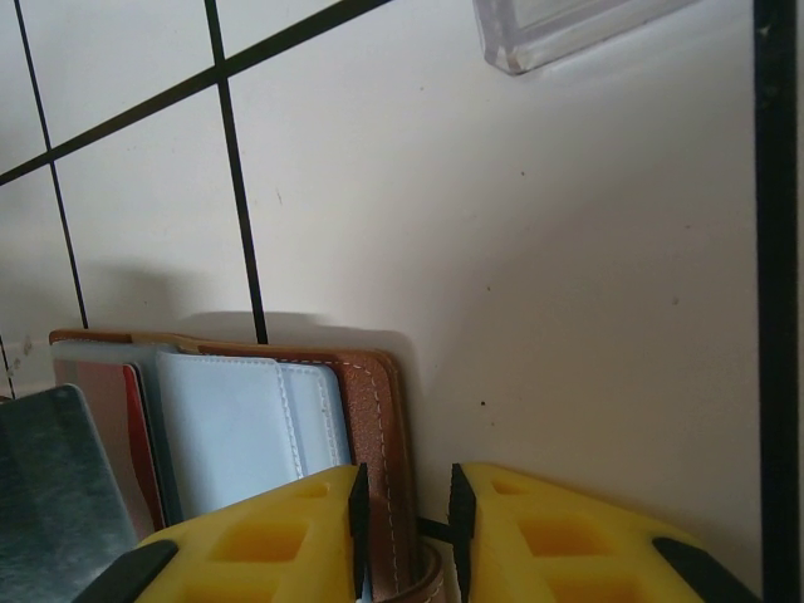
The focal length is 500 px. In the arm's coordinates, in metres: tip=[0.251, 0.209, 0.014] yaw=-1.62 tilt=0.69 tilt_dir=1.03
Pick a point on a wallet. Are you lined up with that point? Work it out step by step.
Wallet: pixel (367, 380)
Spot straight below the gripper: (416, 486)
Offset right in the picture ≈ -0.009 m
Offset up in the picture ≈ 0.021 m
Picture right, in the arm's axes = (cos(yaw), sin(yaw)) = (cos(-1.62), sin(-1.62)) = (-0.049, -0.999)
Picture up, in the arm's axes = (-sin(yaw), cos(yaw)) = (0.999, -0.049)
Move = offset right × picture right + offset up × picture up = -0.009 × (-0.049, -0.999) + 0.021 × (0.999, -0.049) = (0.021, 0.008) m
Target = tip + move = (0.251, 0.209) + (0.021, 0.008) = (0.272, 0.217) m
Length of the move = √(0.021² + 0.008²) = 0.022 m
Lined up (within 0.02 m)? 0.022 ≥ 0.02, so no
